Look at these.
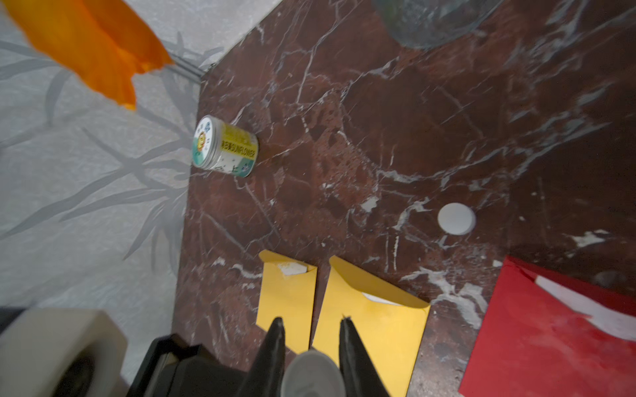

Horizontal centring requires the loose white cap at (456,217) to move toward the left.
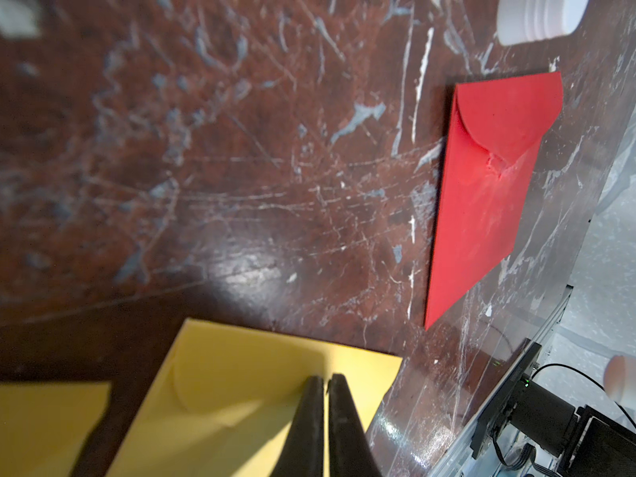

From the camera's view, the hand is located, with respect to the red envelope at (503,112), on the left.
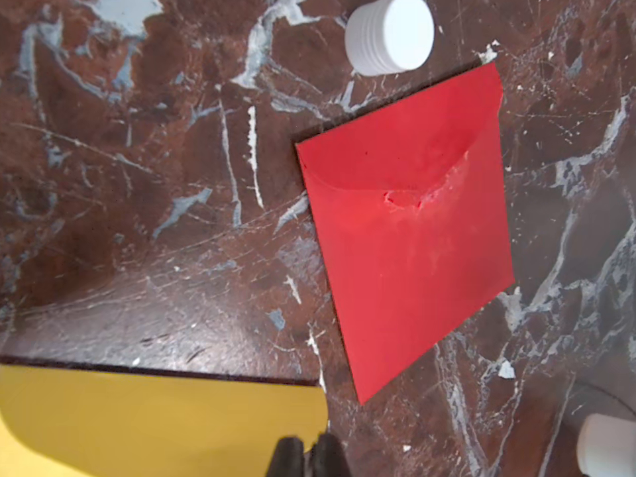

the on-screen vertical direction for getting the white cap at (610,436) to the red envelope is up
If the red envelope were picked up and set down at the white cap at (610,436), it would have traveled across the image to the right.
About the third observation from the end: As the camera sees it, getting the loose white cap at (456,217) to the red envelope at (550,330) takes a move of 4.4 cm right, 6.8 cm down and 2.9 cm back.
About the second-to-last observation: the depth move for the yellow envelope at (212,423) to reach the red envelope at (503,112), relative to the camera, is farther
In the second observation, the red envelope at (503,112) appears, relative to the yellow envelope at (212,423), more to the right.
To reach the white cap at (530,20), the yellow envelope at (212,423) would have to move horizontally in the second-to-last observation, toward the right.
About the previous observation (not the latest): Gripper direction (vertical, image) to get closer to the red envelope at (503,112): up.
